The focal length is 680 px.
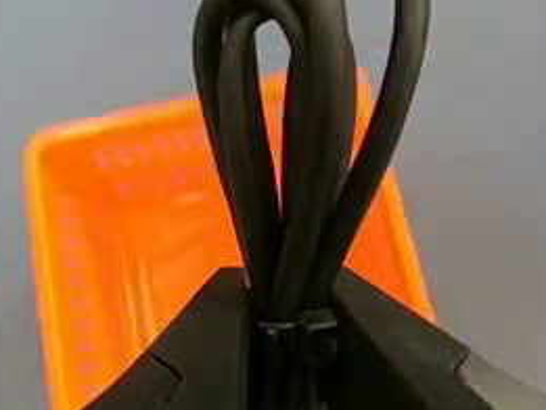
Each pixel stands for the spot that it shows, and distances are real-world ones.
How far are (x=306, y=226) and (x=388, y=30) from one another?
0.666 feet

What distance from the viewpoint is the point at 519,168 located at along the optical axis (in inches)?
10.09

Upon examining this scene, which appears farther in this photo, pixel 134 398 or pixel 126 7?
pixel 126 7

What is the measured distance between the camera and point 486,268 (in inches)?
9.75

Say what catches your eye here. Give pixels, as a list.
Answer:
- black cable [304,109]

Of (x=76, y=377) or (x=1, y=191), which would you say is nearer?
(x=76, y=377)

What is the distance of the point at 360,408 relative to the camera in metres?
0.084

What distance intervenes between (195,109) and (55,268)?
0.220 ft

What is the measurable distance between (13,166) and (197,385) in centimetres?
22.8

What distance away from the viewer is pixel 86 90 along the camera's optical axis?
277mm

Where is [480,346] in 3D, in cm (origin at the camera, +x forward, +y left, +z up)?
(24.1, -7.1, -4.9)

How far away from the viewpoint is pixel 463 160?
258 mm

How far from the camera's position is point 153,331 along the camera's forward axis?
247mm

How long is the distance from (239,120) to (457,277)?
17.7 centimetres

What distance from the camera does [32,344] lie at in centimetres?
25.2

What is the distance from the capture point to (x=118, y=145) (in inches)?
9.00

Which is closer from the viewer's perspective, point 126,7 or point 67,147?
point 67,147

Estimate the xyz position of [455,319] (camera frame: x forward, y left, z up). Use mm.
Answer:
(244, -64, -40)
